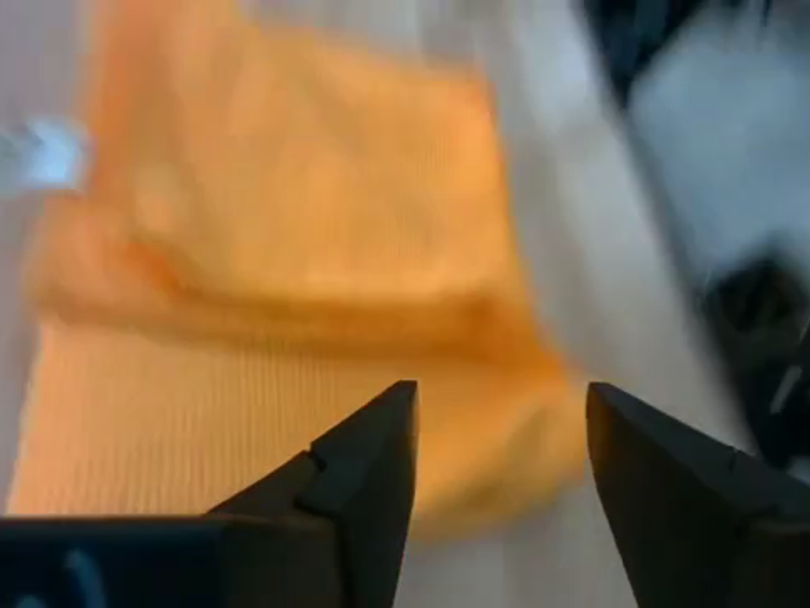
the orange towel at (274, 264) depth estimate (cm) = 16.0
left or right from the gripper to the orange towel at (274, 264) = left
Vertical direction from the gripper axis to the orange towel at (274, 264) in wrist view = up
